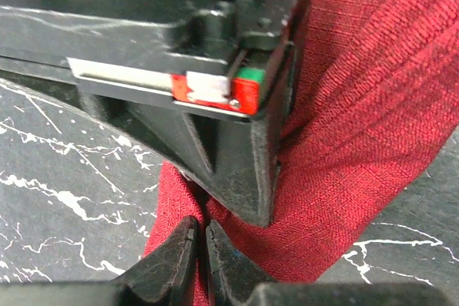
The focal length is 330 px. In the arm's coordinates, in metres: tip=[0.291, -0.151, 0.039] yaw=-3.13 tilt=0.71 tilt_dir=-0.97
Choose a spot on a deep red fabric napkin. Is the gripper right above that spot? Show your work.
Deep red fabric napkin: at (405, 52)
Where the gripper would land: (224, 203)
Gap right in the image ≈ 0.069 m
Gap up in the image ≈ 0.068 m
Image right, in the arm's axes = (cos(yaw), sin(yaw)) = (cos(-3.13), sin(-3.13)) = (-1.000, -0.012)
Image up, in the arm's axes = (-sin(yaw), cos(yaw)) = (0.012, -1.000)
Move = gap right × image right + gap up × image up = 0.069 × (-1.000, -0.012) + 0.068 × (0.012, -1.000) = (-0.068, -0.069) m
New position = tip + move = (0.291, -0.151) + (-0.068, -0.069) = (0.223, -0.220) m
Distance to move = √((-0.068)² + (-0.069)²) = 0.097 m
Lined up (within 0.02 m)? 0.097 ≥ 0.02, so no
